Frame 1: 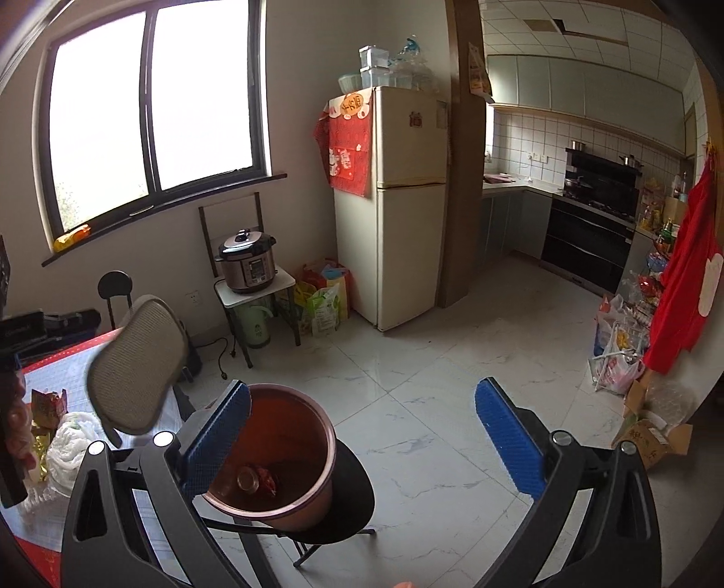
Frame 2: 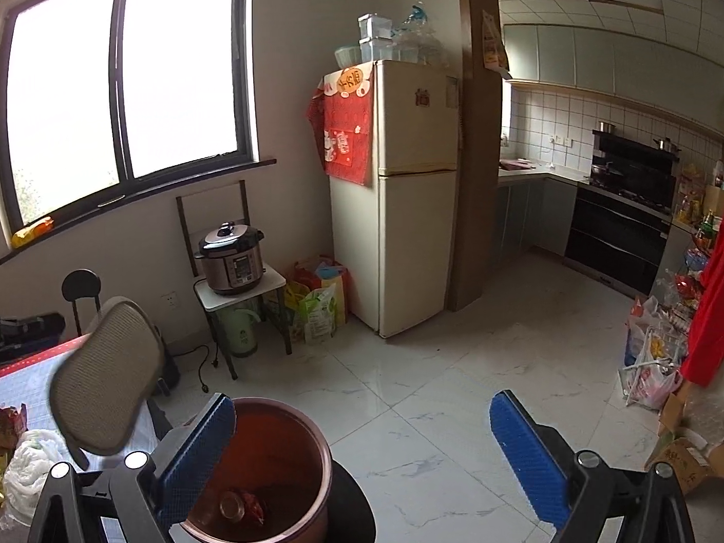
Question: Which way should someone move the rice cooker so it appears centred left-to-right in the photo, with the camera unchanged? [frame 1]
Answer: right

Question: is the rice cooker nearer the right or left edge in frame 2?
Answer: left

